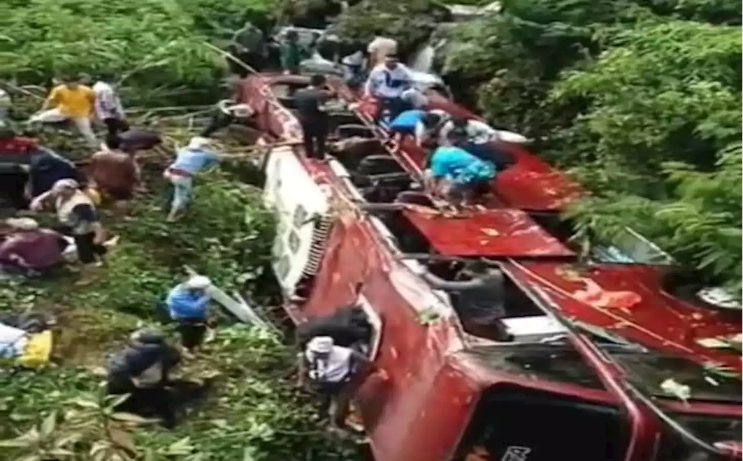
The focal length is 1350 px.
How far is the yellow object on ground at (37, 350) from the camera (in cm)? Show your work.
Edge pixels: (35, 332), (35, 367)
Actual size ≈ 24.9 cm
Apparent size = 367 − 332 = 35 px
Depth = focal length × actual size / apparent size = 1350 × 24.9 / 35 = 960.4 cm
